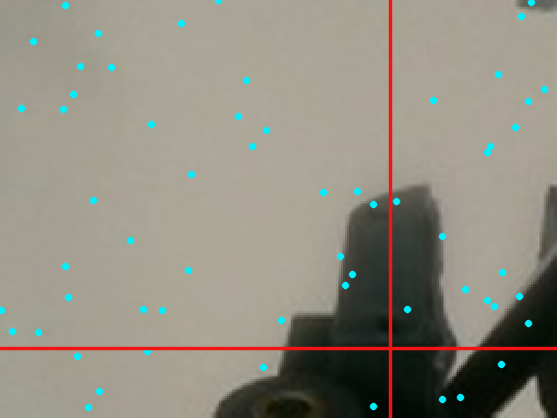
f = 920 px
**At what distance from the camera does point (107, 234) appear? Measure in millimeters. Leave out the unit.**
240

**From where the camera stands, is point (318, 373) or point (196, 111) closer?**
point (318, 373)

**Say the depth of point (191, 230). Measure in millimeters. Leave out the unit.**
230

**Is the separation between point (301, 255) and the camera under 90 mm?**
no

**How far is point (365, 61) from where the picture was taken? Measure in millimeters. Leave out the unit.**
238

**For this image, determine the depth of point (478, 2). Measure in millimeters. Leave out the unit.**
233

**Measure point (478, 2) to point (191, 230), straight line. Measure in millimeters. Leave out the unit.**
93

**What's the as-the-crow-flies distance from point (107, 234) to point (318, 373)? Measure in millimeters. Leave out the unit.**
164

